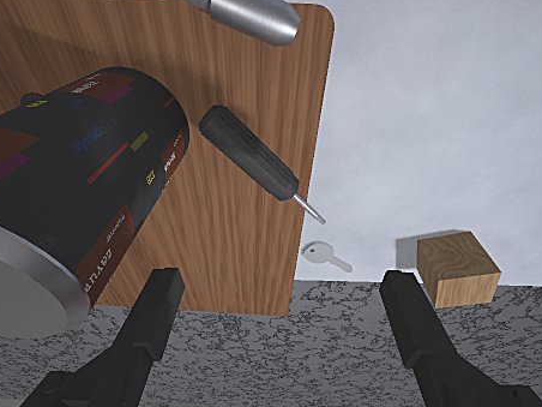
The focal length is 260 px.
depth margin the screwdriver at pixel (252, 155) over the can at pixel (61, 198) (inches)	3
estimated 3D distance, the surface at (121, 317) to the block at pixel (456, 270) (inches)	94
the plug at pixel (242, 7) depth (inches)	4
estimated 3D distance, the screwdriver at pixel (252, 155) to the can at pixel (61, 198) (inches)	4
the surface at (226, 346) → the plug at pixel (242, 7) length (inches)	101
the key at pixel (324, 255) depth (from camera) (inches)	9
